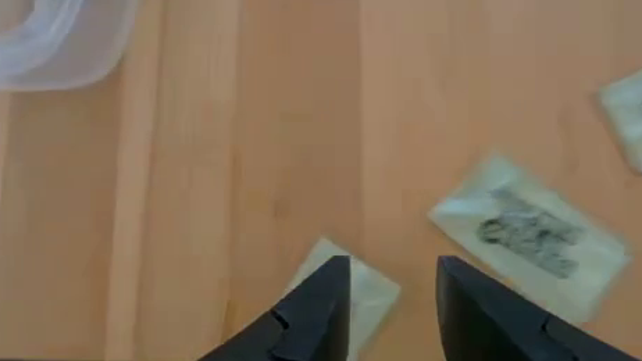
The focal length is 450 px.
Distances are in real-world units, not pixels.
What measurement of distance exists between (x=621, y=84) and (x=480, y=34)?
6.0 centimetres

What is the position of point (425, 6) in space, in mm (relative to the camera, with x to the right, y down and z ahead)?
(45, -74, 192)

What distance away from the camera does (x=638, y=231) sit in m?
0.162

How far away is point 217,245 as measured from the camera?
0.593 ft

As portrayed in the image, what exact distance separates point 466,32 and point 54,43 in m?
0.180

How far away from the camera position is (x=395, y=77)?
0.189 meters

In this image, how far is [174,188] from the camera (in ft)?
0.619

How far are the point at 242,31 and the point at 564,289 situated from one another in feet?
0.556

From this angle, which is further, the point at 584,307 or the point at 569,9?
the point at 569,9

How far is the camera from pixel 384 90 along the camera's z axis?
18.8 centimetres

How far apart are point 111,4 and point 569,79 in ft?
0.653

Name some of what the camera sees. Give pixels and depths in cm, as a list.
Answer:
- packet (360,290): 16.9 cm

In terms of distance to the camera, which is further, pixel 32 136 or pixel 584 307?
pixel 32 136

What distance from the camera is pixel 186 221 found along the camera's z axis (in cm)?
18.5

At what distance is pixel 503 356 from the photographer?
0.214 ft

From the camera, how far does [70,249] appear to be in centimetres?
18.8

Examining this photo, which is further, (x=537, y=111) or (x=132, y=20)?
(x=132, y=20)

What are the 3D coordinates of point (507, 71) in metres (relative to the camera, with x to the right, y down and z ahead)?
(0.077, -0.045, 0.182)
